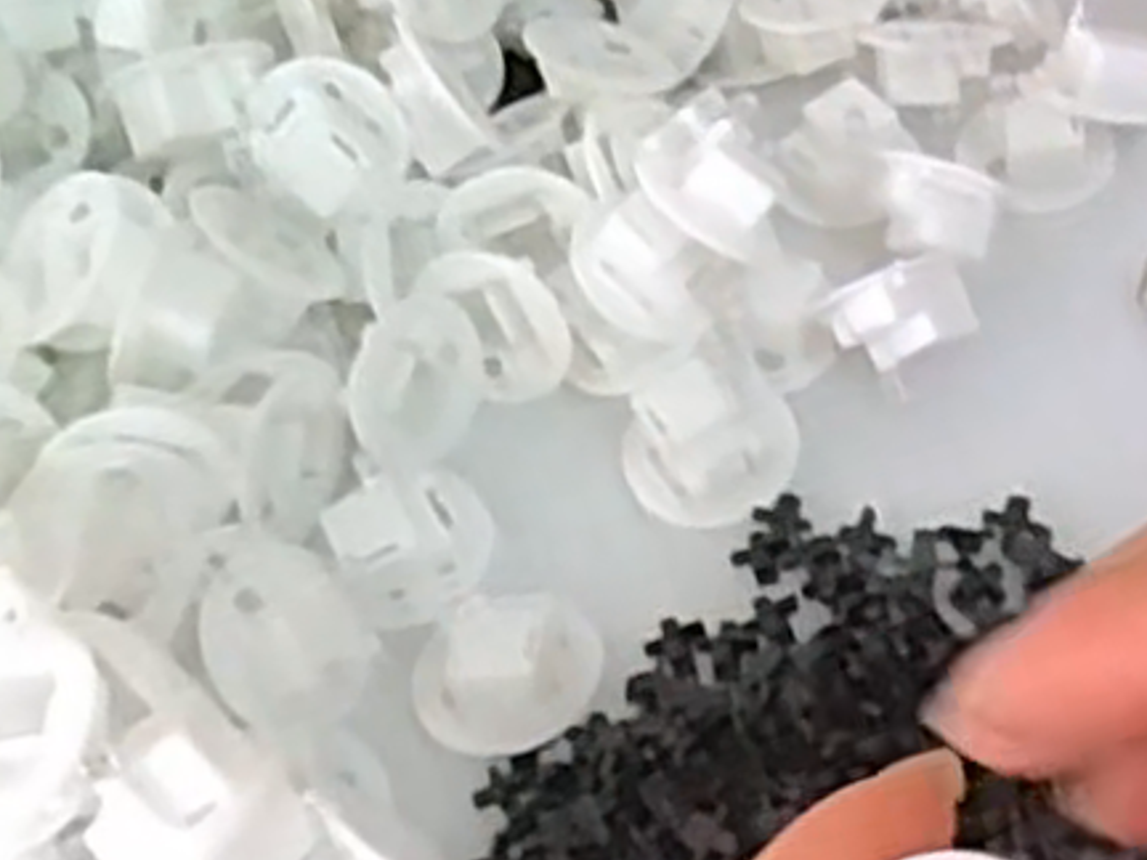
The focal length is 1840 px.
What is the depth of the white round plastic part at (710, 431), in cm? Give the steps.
Edges: (621, 441), (799, 441)
Physical span ≈ 3.3 cm
Span in the image = 799 − 621 = 178 px
Depth = focal length × physical span / span in the image = 1840 × 3.3 / 178 = 34.1 cm
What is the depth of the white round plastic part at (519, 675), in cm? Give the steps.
Edges: (412, 675), (602, 675)
Physical span ≈ 3.2 cm
Span in the image = 602 − 412 = 190 px
Depth = focal length × physical span / span in the image = 1840 × 3.2 / 190 = 31.0 cm
